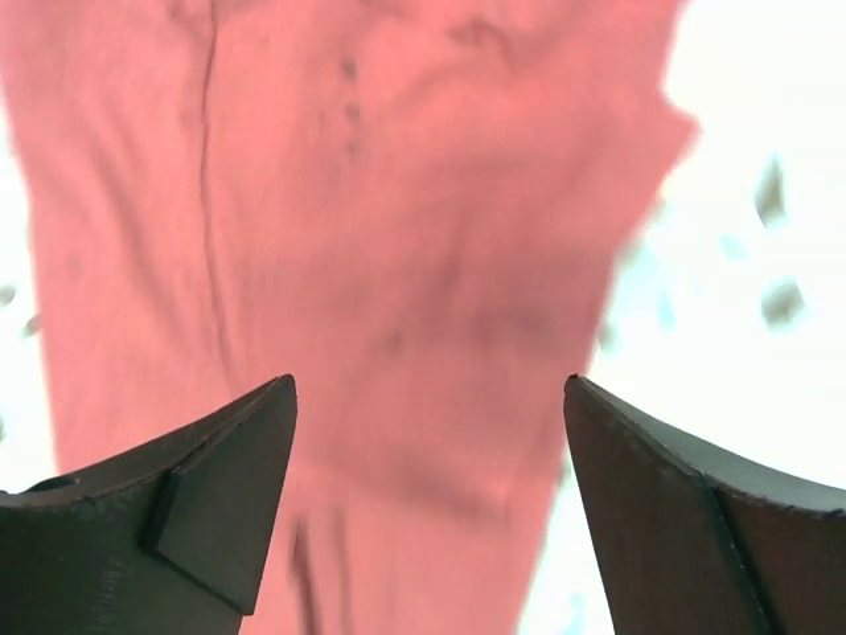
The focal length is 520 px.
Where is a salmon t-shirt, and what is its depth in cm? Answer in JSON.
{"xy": [372, 199], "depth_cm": 22.1}
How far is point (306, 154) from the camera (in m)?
0.22
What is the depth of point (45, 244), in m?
0.24
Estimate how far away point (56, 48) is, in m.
0.22
